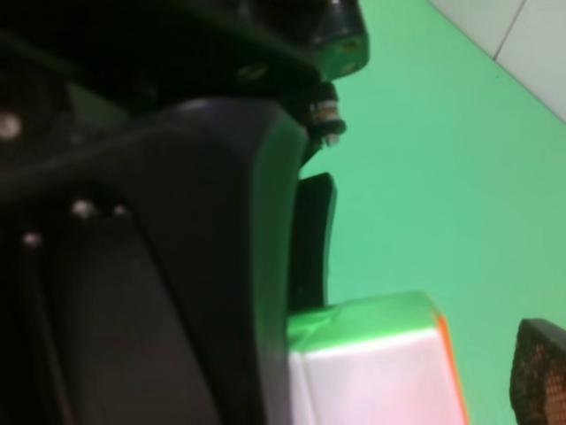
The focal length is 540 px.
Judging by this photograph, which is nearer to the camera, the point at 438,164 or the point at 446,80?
the point at 438,164

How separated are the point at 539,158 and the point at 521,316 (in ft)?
0.524

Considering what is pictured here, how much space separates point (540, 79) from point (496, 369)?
0.926 feet

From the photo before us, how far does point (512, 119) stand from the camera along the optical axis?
19.38 inches

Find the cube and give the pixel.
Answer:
(371,363)

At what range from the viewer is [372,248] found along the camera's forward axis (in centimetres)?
39.4

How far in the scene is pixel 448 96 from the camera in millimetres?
499

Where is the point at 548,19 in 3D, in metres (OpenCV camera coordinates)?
(0.226, -0.167, 0.466)

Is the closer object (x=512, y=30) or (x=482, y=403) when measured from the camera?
(x=482, y=403)

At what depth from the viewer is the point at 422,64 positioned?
520 mm

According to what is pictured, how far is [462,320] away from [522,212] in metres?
0.117

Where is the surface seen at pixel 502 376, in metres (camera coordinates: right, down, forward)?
(0.140, 0.105, 0.351)

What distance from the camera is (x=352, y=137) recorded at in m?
0.454

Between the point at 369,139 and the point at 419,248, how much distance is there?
108 millimetres

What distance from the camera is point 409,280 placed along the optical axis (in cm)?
38.2

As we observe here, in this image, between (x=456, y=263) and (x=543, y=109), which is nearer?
(x=456, y=263)

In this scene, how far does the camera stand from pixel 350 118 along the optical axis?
0.466m

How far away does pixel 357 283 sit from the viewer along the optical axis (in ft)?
1.231
